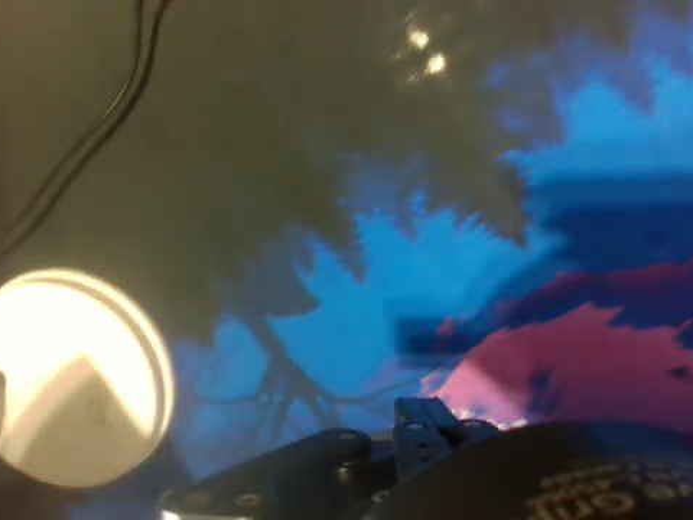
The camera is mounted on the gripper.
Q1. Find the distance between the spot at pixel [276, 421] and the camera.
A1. 40.2 cm.

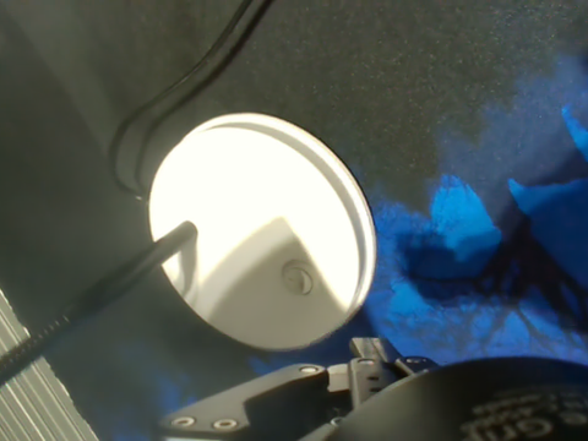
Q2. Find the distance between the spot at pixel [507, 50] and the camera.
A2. 24.5 cm.

